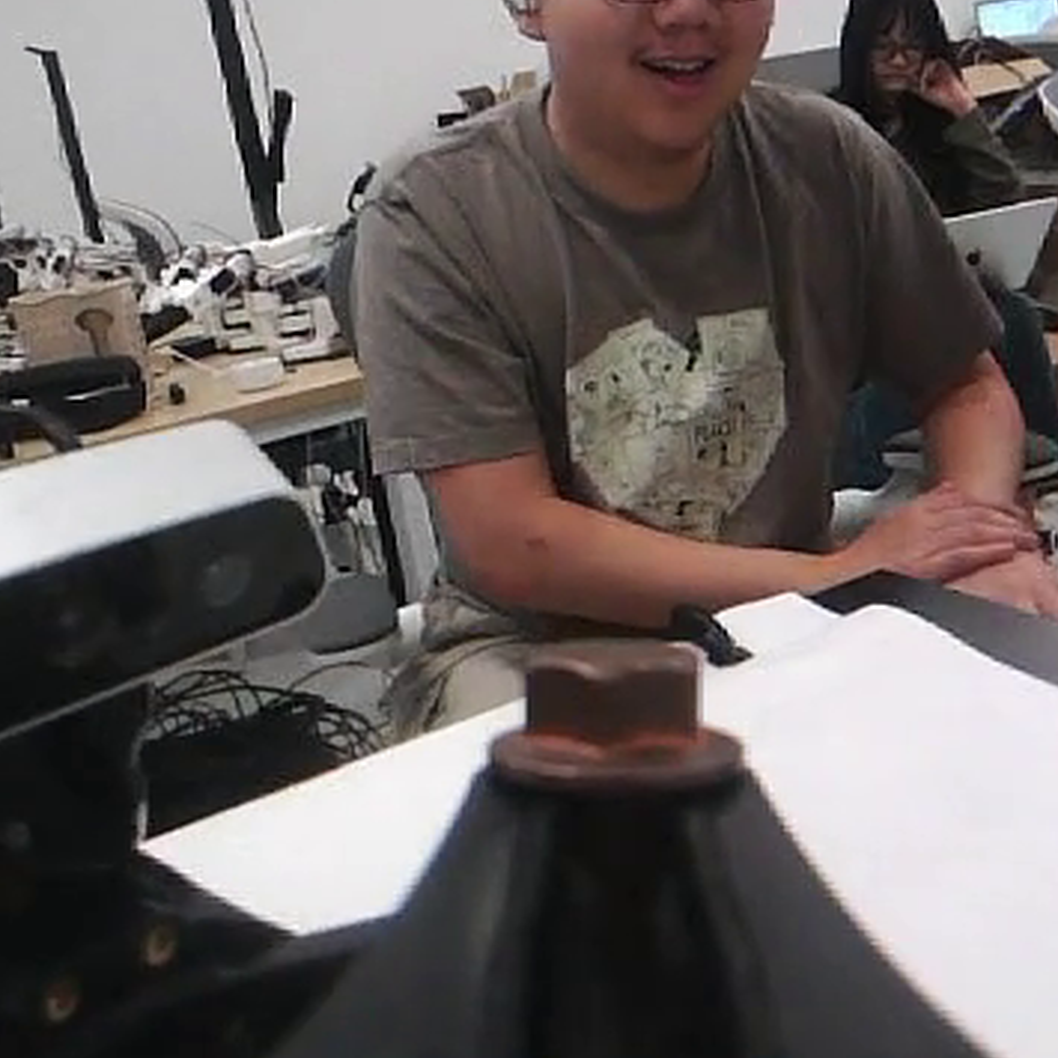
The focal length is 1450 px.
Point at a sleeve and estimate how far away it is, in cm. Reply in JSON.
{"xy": [445, 368], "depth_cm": 110.1}
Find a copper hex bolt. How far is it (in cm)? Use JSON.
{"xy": [618, 725], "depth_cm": 11.0}
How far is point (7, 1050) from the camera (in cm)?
17.9
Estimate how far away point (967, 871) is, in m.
0.576
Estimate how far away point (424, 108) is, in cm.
544.5
